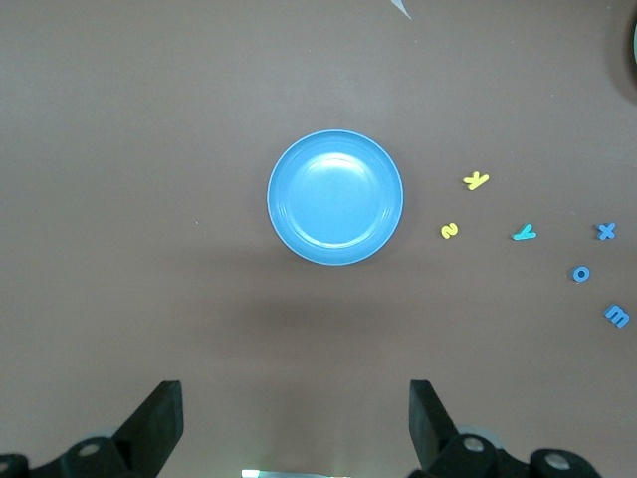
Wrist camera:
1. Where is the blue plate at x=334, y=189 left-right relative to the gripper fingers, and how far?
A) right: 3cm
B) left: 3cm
A
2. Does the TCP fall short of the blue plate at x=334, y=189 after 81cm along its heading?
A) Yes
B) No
B
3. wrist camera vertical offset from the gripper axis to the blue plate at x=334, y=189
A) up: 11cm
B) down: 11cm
A
